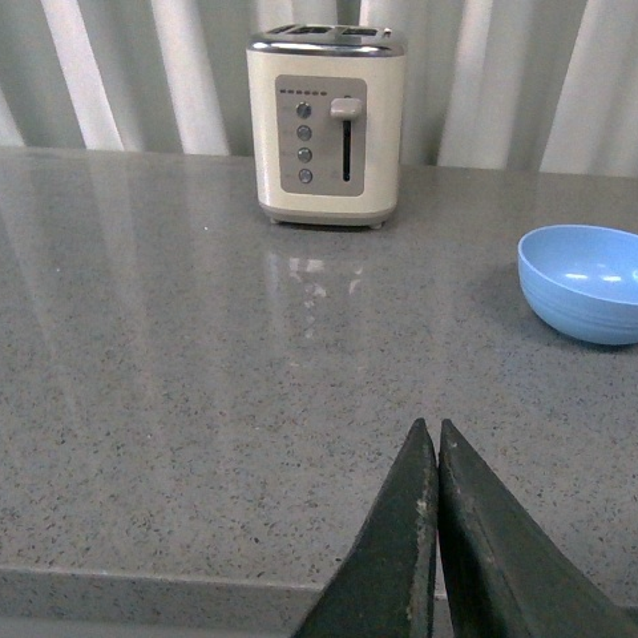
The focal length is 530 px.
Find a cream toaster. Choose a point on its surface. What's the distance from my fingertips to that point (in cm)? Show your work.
Where the fingertips would meet: at (422, 438), depth ≈ 10.2 cm
Cream toaster: at (324, 83), depth ≈ 47.3 cm
Ahead = object depth - fingertip depth = 47.3 - 10.2 = 37.1 cm
Right of the fingertips ≈ -5.4 cm
Down from the fingertips ≈ -24.0 cm
Distance = sqrt(ahead^2 + right^2 + down^2) = sqrt(37.1^2 + (-5.4)^2 + (-24.0)^2) = 44.5 cm
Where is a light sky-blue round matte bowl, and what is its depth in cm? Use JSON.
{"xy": [610, 286], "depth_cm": 44.5}
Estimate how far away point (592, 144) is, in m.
0.78
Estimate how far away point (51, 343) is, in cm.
37.3
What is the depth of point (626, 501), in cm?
27.4
